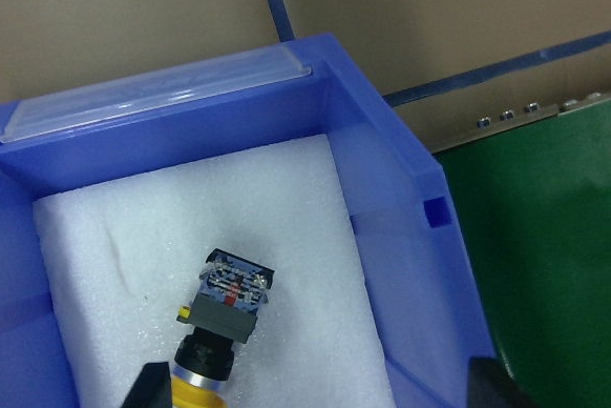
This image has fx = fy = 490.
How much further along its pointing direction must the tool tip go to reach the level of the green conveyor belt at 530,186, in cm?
9.6 cm.

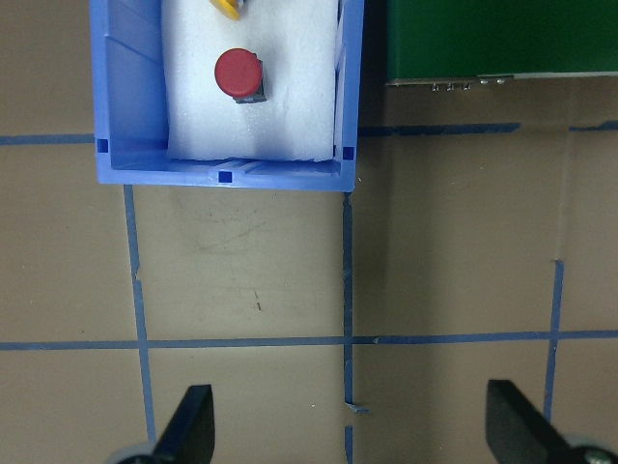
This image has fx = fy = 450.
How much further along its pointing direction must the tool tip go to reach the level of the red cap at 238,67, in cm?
21.8 cm.

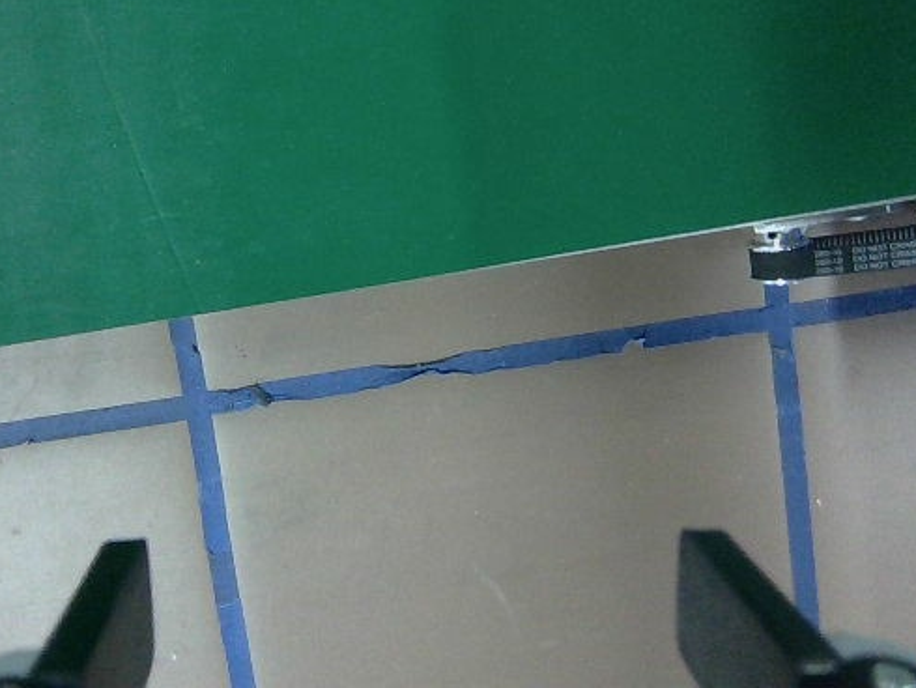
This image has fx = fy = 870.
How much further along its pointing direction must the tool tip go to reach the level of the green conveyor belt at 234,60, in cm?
12.3 cm.

